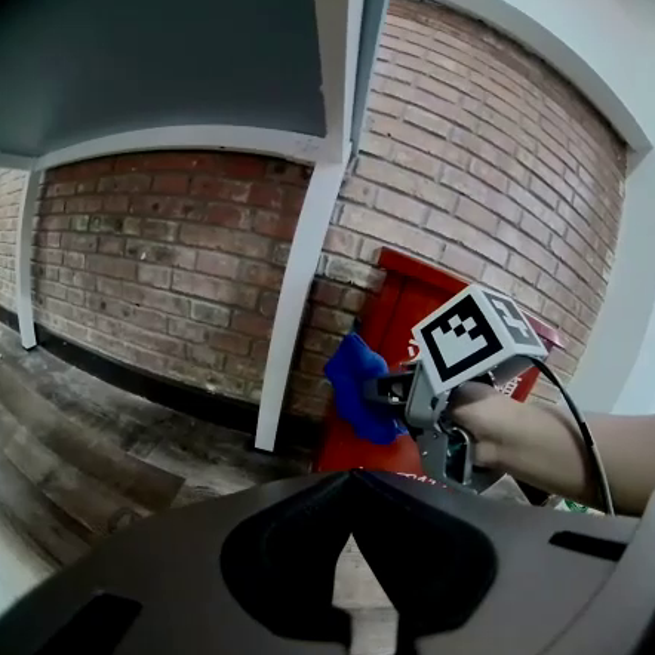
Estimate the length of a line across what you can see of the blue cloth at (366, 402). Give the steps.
Actual span ≈ 14.2 cm
Edges: (345, 338), (380, 443)
Span in the image = √((380 − 345)² + (443 − 338)²) = 111 px
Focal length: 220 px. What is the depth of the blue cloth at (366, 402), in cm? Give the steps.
Distance from the camera = focal length × actual span ÷ span in the image = 220 × 14.2 ÷ 111 = 28.1 cm
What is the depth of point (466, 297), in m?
0.158
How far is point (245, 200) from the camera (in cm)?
40.6
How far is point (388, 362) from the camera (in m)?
0.313
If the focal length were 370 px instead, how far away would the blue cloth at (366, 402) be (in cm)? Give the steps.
Distance from the camera = focal length × actual span ÷ span in the image = 370 × 14.2 ÷ 111 = 47.3 cm
